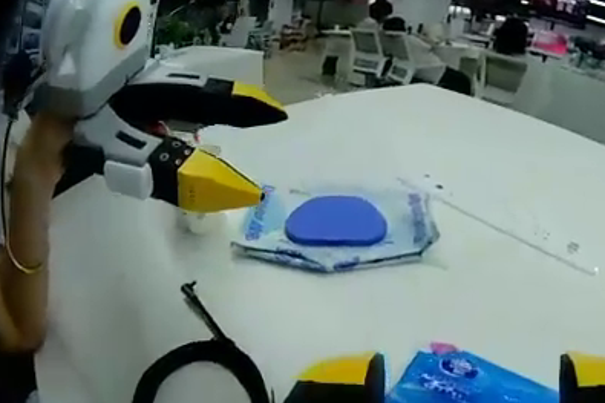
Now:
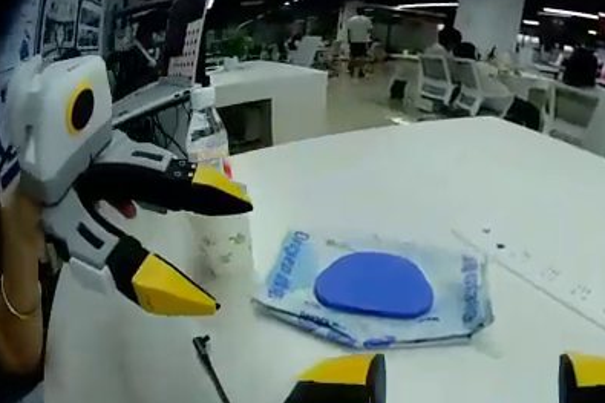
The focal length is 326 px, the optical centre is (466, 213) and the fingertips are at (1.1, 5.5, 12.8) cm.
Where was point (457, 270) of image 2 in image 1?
[404, 204]
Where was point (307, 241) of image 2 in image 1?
[273, 192]
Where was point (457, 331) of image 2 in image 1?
[409, 250]
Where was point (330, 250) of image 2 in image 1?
[293, 197]
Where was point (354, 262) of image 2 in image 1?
[317, 204]
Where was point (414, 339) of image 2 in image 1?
[374, 259]
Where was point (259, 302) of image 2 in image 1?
[238, 245]
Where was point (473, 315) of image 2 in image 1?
[422, 236]
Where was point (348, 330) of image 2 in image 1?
[318, 258]
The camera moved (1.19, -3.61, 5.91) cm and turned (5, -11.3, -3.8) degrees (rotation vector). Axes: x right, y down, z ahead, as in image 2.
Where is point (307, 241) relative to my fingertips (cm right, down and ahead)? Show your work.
In image 1: (273, 192)
Lens distortion: too large to triangulate
Estimated depth ≈ 31.2 cm
Right of the camera ≈ -16.7 cm
Down from the camera ≈ 2.9 cm
From the fingertips = (right, down, depth) - fingertips = (-16.7, 2.9, 31.2) - (1.1, 5.5, 12.8) = (-17.8, -2.6, 18.4) cm
If I closed now, would that point be between the fingertips? no
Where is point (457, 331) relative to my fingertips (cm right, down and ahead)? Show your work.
In image 1: (409, 250)
Lens distortion: too large to triangulate
Estimated depth ≈ 25.8 cm
Right of the camera ≈ -0.8 cm
Down from the camera ≈ 9.8 cm
From the fingertips = (right, down, depth) - fingertips = (-0.8, 9.8, 25.8) - (1.1, 5.5, 12.8) = (-1.9, 4.3, 13.0) cm
If I closed now, would that point be between the fingertips? no
